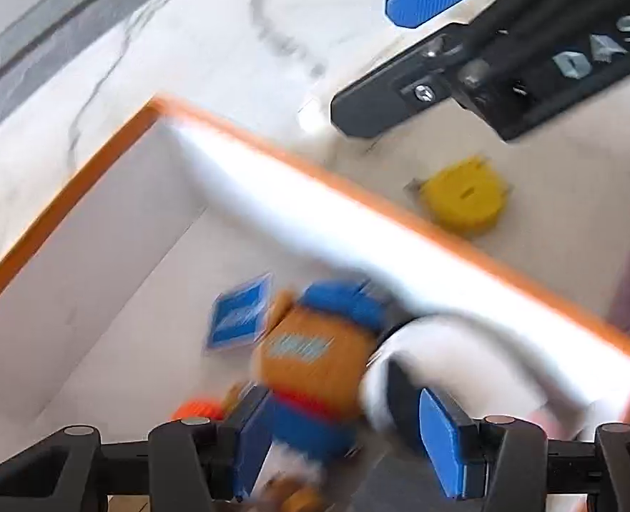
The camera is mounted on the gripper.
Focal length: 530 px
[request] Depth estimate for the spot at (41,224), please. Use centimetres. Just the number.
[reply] 26.8
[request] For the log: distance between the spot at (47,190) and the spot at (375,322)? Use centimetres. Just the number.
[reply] 32.5
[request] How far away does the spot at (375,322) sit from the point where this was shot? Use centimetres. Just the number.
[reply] 28.4
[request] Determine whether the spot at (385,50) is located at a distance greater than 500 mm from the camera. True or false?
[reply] False.
